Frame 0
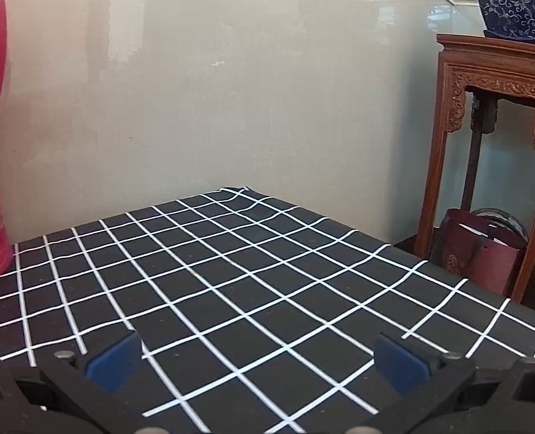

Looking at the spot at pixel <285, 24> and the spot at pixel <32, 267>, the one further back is the spot at pixel <285, 24>.
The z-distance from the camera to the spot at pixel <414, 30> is eight hundred four millimetres.
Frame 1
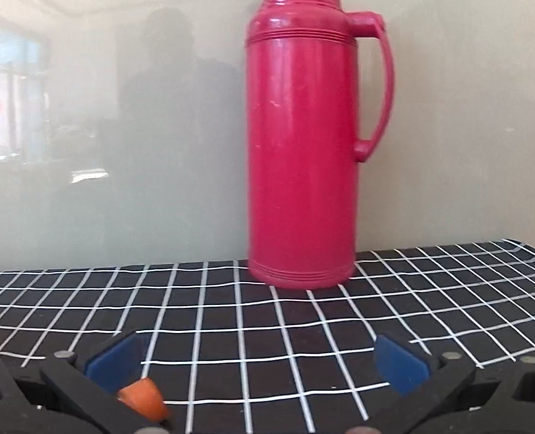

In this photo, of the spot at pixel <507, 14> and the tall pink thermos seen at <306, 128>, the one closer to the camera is the tall pink thermos seen at <306, 128>.
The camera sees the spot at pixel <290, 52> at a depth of three hundred forty-five millimetres.
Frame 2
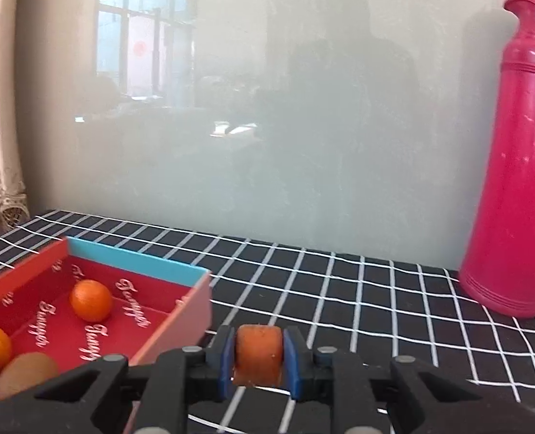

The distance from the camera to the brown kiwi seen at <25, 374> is one hundred seventy-two millimetres.
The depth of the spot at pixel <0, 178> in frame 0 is three hundred fifty-two millimetres.
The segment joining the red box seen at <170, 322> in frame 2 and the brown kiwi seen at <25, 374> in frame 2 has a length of one hundred seven millimetres.
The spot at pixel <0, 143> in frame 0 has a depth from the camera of three hundred forty-one millimetres.
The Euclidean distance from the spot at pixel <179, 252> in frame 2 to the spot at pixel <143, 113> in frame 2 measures two hundred thirty-six millimetres.
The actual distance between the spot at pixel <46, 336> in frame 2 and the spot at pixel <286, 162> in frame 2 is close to three hundred sixty-eight millimetres.
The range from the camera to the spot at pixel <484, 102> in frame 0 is eight hundred forty-two millimetres.
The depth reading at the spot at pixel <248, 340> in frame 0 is two hundred thirty millimetres.
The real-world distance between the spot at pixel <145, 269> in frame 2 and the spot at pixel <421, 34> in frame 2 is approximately four hundred thirty millimetres.
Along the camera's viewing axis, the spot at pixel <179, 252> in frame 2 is four hundred fifty-one millimetres out.
